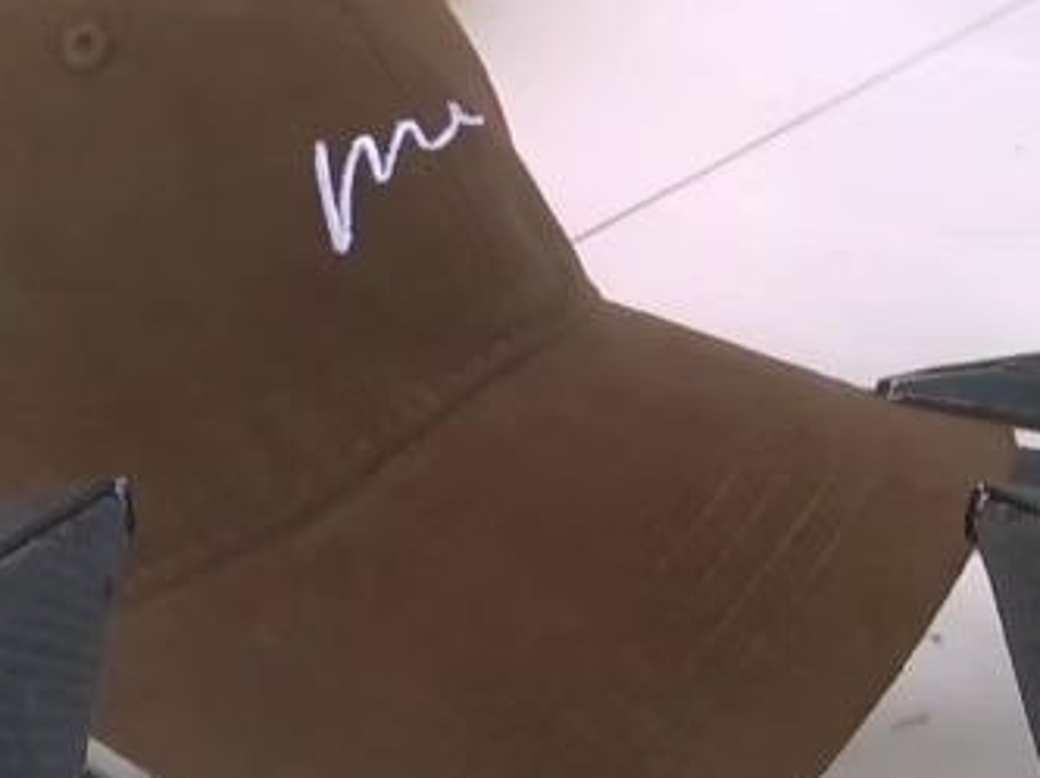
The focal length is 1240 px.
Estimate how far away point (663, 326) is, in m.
0.221
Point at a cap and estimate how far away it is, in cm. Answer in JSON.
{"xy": [520, 582], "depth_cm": 18.4}
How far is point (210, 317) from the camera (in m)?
0.189
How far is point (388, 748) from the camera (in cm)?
17.6
